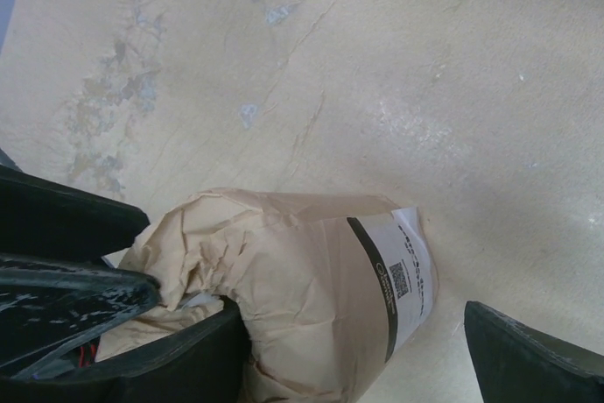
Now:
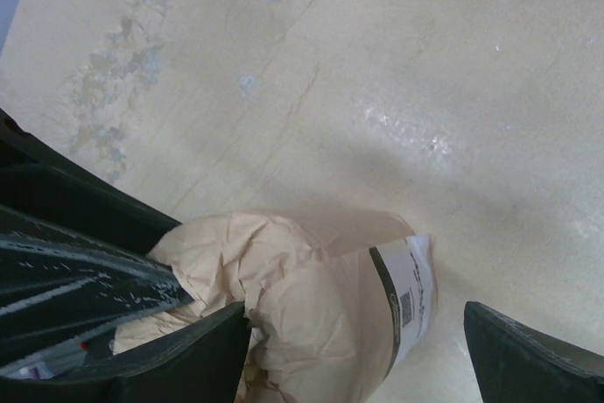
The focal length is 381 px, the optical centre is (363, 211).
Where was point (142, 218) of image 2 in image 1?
moved
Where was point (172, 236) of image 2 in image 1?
moved
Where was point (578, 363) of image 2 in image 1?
on the gripper
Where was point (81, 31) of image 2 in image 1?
[74, 54]
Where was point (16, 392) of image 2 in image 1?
on the gripper
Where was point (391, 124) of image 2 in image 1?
[406, 159]
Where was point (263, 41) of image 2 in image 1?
[264, 67]
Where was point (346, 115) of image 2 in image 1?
[356, 148]
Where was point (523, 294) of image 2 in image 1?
hidden
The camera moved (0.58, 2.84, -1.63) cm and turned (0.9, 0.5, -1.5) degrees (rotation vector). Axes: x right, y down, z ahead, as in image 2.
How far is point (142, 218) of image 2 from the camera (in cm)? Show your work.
Same point in image 1: it moved, so can't triangulate
Depth by eye ≈ 16.2 cm
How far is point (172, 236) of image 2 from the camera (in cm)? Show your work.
Same point in image 1: it moved, so can't triangulate
Depth by eye ≈ 16.0 cm
